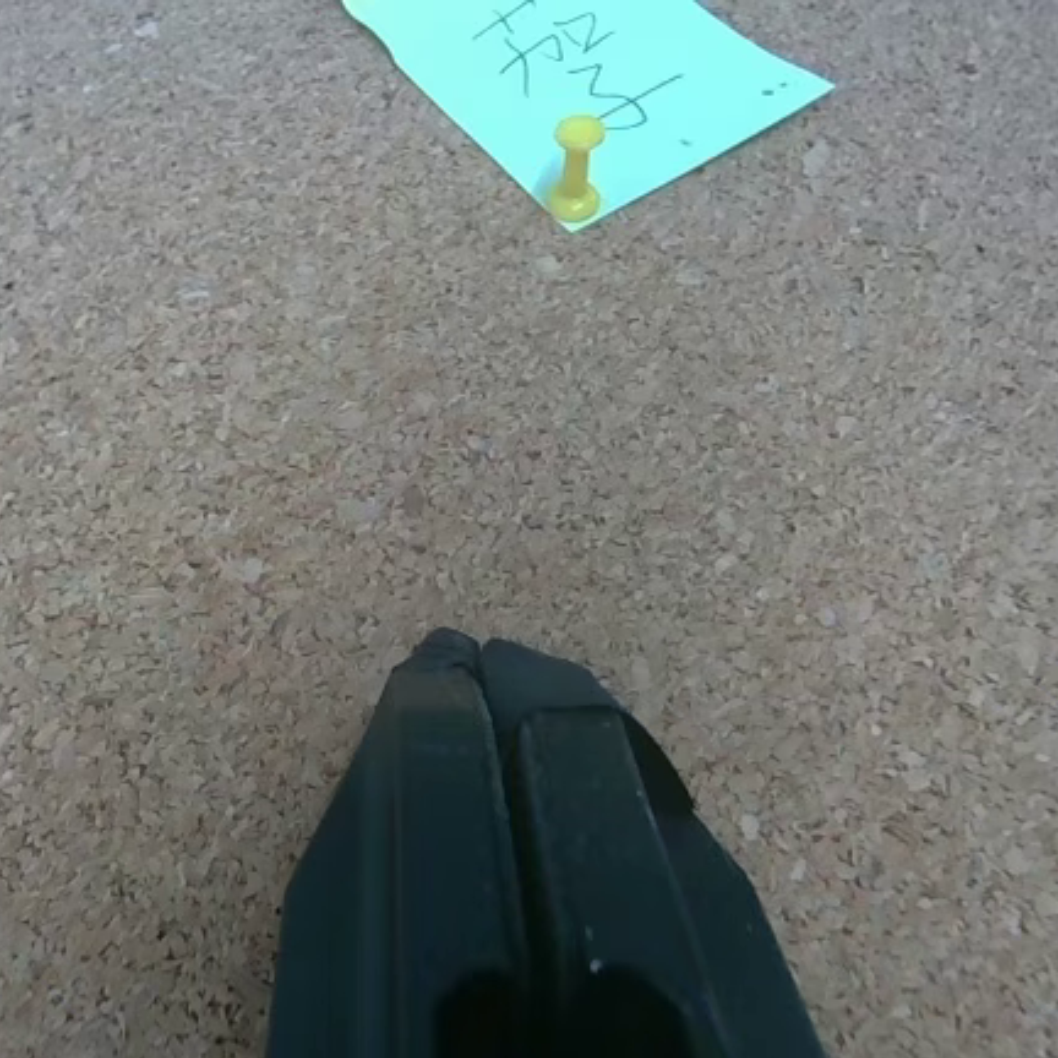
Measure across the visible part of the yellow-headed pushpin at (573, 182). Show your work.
Actual span ≈ 1.4 cm
Endpoints: (571, 219), (579, 117)
Apparent span = √((579 − 571)² + (219 − 117)²) = 102 px
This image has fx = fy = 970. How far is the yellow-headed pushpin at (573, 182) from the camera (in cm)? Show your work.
Depth = focal length × actual span / apparent span = 970 × 1.4 / 102 = 13.3 cm
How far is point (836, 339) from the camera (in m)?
0.131
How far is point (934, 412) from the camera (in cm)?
12.5
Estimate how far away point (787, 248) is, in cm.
14.0
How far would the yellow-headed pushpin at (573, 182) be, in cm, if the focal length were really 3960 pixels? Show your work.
Depth = focal length × actual span / apparent span = 3960 × 1.4 / 102 = 54.4 cm
